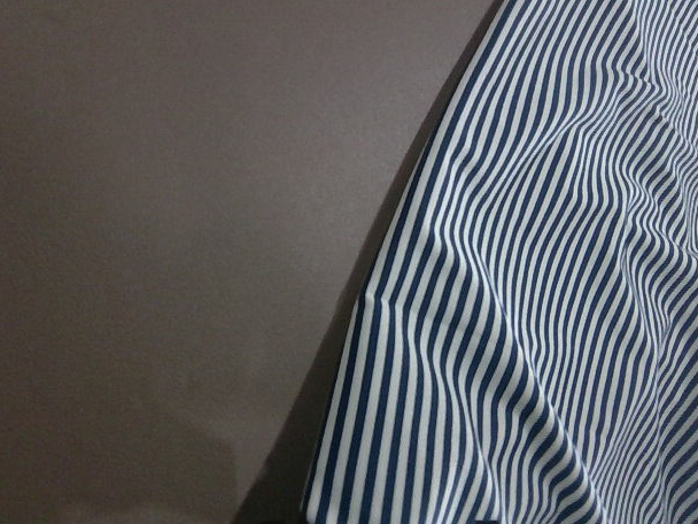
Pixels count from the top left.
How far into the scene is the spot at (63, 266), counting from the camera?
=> Roughly 0.144 meters.
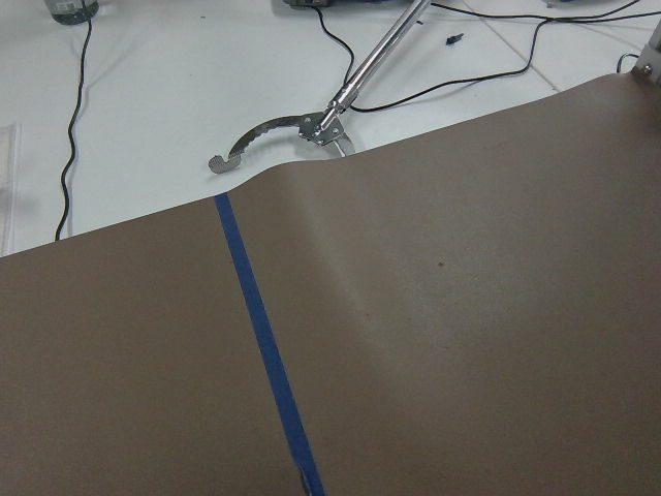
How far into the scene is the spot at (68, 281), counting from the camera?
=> Roughly 0.316 meters.
